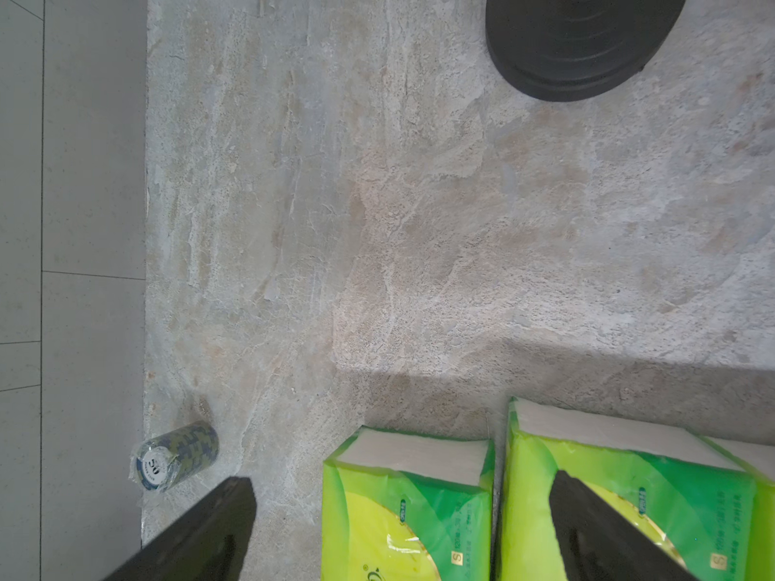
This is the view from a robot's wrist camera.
Which direction and how far sideways to align the fingertips with the endmost green pack located at x=408, y=487, in inches? Answer in JSON. Use signs: + is right. Answer: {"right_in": 0.1}
how far away is the endmost green pack located at x=408, y=487 from the camera in this shot
I need it in inches. Answer in JSON. Answer: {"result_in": 6.7}
